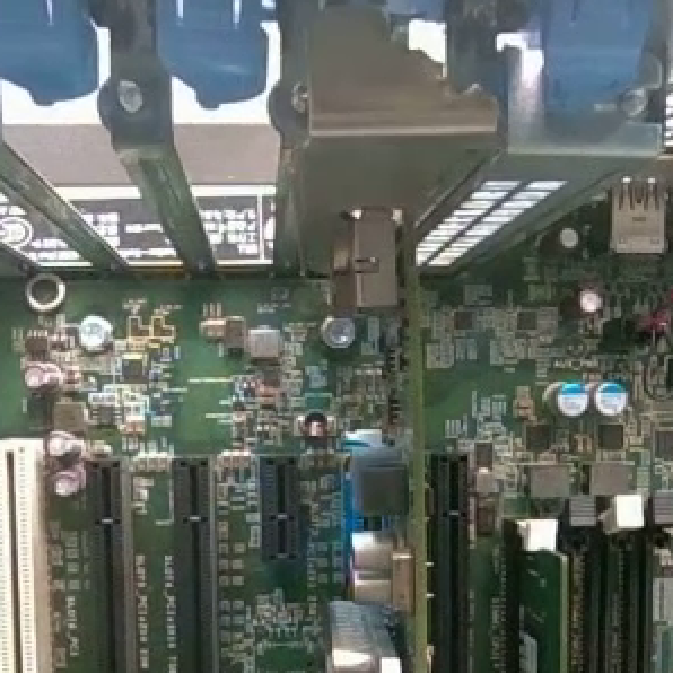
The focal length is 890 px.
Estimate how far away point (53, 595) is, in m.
0.22
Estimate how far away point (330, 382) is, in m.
0.22
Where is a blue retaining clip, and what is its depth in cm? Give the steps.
Pixel: (215, 5)
Opposite edges: (158, 20), (262, 18)
Apparent size = √((262 − 158)² + (20 − 18)²) = 104 px
True size ≈ 1.1 cm
Depth = focal length × true size ÷ apparent size = 890 × 1.1 ÷ 104 = 9.4 cm
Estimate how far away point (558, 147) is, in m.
0.11
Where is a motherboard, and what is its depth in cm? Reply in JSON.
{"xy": [215, 364], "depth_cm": 21.6}
